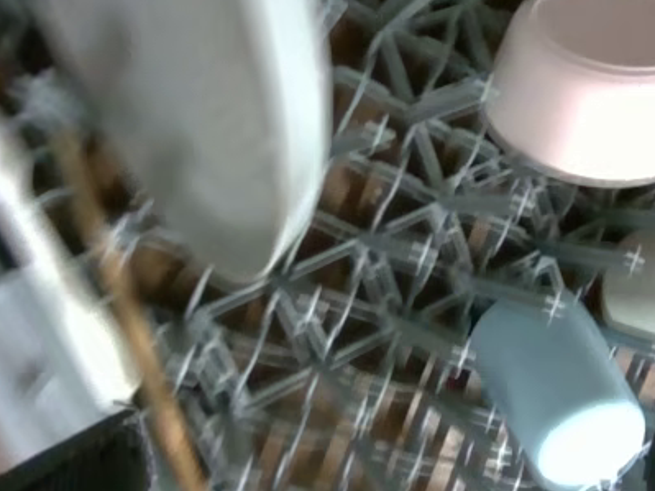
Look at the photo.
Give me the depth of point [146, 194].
255 millimetres.
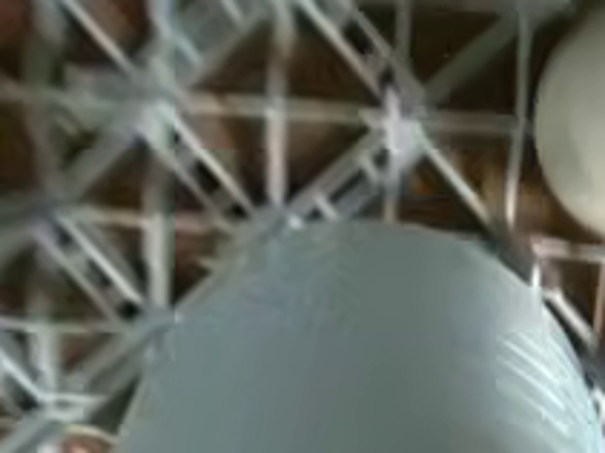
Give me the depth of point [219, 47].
302 millimetres.
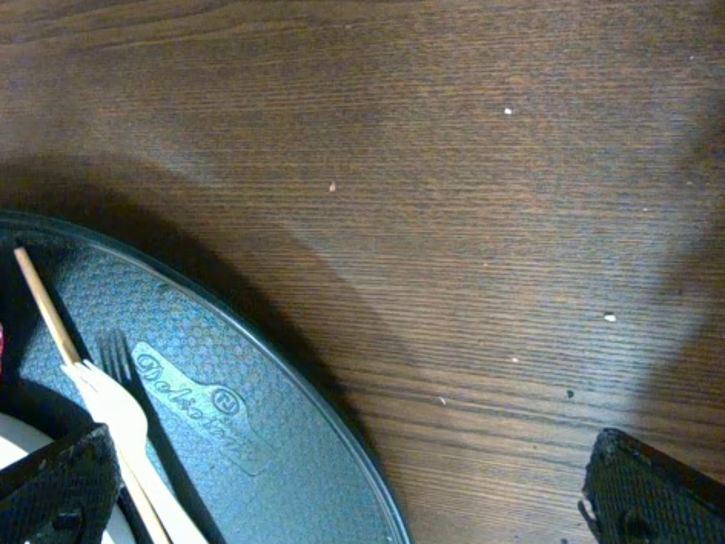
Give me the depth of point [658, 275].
165 millimetres.
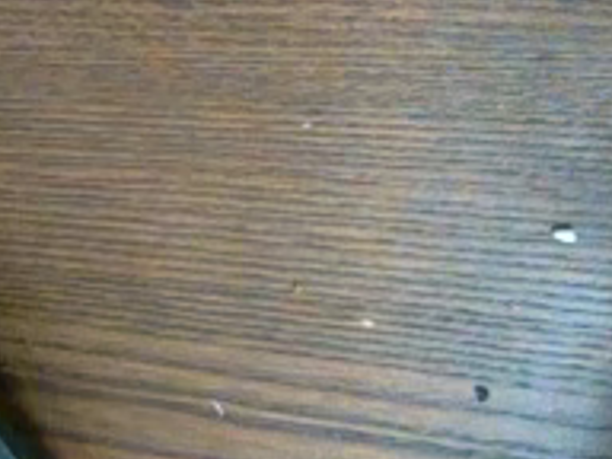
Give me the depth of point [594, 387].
203 millimetres.
